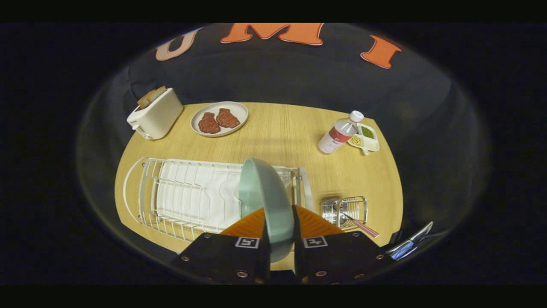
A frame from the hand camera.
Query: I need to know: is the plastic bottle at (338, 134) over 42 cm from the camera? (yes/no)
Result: no
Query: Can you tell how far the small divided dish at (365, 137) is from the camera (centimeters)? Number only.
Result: 43.4
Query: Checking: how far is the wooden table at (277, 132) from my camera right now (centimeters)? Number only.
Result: 41.7
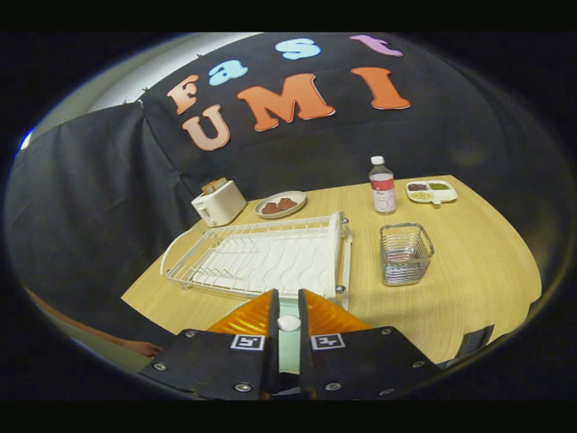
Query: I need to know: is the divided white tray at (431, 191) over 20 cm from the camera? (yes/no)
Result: yes
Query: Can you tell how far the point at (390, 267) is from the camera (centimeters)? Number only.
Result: 26.3
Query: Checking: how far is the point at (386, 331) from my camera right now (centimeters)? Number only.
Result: 7.1
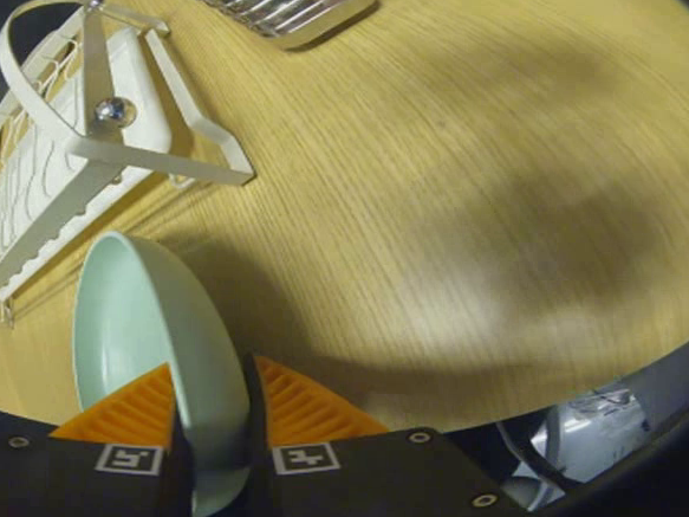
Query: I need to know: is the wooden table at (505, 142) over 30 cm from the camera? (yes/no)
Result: no
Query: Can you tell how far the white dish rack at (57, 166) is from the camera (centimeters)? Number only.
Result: 27.0
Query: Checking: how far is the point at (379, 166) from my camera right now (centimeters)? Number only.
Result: 15.8
